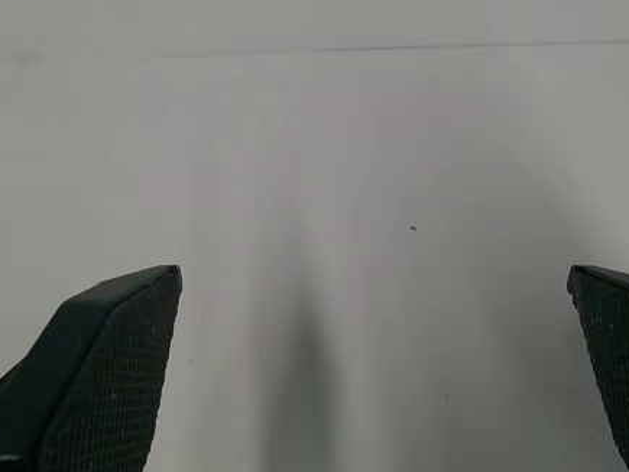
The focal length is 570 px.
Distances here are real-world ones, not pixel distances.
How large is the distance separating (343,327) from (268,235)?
46mm

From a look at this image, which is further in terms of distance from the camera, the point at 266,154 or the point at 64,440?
the point at 266,154

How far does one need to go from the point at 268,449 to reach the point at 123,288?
0.084 meters

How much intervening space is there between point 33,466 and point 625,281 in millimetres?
80

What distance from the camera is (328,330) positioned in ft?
0.558

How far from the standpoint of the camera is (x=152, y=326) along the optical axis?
0.290ft

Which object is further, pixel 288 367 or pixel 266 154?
pixel 266 154

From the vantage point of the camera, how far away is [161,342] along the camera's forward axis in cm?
9.3

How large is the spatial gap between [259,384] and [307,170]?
0.281 ft

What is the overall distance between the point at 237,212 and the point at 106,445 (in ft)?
0.461

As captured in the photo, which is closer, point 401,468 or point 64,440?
point 64,440

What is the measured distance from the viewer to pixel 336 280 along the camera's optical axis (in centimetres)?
18.1

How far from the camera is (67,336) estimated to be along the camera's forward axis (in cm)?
6.8

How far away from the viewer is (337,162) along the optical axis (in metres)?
0.215

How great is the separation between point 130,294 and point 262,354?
9.2 cm

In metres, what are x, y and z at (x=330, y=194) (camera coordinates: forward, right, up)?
(0.205, 0.006, 0.015)

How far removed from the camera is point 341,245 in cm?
18.9

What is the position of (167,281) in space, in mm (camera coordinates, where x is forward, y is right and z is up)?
(96, -25, -8)

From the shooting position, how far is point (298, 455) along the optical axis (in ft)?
0.485

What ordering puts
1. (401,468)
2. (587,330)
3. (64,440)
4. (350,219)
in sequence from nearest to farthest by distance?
(64,440) < (587,330) < (401,468) < (350,219)

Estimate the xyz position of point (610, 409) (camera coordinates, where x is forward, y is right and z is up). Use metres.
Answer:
(0.088, 0.046, -0.027)

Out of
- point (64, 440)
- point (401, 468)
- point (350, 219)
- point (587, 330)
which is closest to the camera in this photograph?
point (64, 440)

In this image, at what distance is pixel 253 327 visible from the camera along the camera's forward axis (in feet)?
0.574
